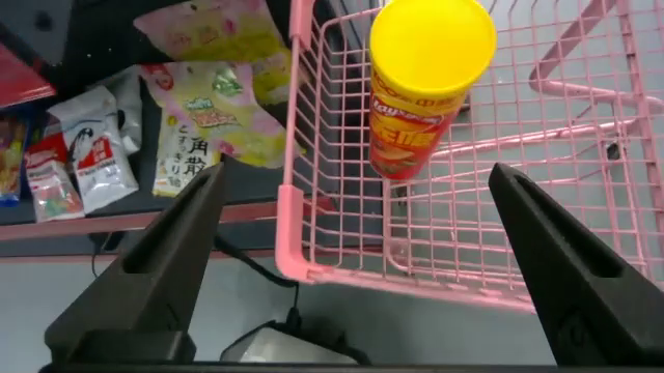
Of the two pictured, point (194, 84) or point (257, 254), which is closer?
point (194, 84)

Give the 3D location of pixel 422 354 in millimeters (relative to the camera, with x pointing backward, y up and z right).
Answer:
(-892, -444, 246)

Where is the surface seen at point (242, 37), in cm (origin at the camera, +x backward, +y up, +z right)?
(-43.2, 19.1, -11.1)

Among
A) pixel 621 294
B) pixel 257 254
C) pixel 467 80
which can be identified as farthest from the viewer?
pixel 257 254

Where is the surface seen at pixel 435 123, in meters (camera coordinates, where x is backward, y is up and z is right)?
(-0.236, 0.044, 0.074)

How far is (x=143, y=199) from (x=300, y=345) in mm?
449

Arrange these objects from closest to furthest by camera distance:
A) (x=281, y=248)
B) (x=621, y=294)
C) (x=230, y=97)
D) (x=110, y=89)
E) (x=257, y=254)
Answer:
1. (x=621, y=294)
2. (x=281, y=248)
3. (x=230, y=97)
4. (x=110, y=89)
5. (x=257, y=254)

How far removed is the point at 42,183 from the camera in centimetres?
67.9

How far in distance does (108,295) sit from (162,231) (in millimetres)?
22

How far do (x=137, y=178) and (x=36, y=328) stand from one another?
1128mm

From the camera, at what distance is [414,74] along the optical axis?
0.613 feet

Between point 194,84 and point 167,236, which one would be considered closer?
point 167,236

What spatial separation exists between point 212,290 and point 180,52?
0.85 meters

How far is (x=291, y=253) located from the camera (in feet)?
0.91

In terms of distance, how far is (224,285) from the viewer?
108.4cm

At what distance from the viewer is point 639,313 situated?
68 mm

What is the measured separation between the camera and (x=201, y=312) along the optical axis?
1102mm

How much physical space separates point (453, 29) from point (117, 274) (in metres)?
0.19

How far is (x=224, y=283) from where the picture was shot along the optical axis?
3.559ft

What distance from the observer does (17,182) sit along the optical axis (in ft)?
2.33

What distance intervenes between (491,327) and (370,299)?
0.31 m

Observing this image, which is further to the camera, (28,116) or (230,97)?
(28,116)

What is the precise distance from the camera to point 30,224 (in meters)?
0.71
